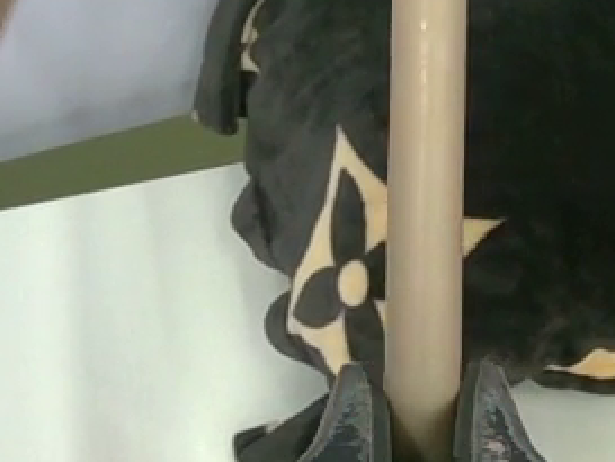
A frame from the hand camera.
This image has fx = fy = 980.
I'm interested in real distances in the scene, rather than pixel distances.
Distance (the spot at <379, 154>, the spot at <147, 255>): 26 centimeters
the spot at <73, 172> depth estimate: 78 centimeters
deeper of the spot at <379, 154> and the spot at <120, 39>: the spot at <120, 39>
camera-to-spot at <68, 267> distance: 73 centimeters
depth separation the spot at <424, 282> to the spot at <147, 255>: 59 centimeters
distance from the spot at <120, 39> to the spot at <68, 267>: 17 centimeters
